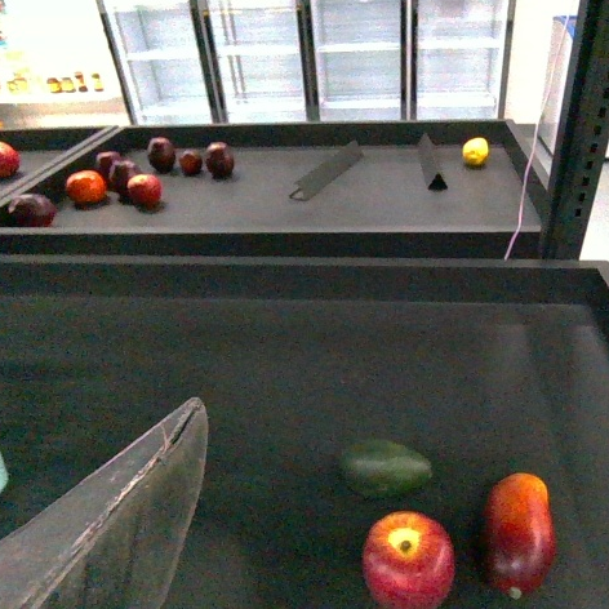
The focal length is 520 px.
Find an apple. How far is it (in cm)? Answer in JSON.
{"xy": [409, 560], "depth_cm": 42.5}
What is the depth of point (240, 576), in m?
0.48
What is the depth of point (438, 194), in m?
1.24
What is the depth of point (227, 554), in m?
0.50
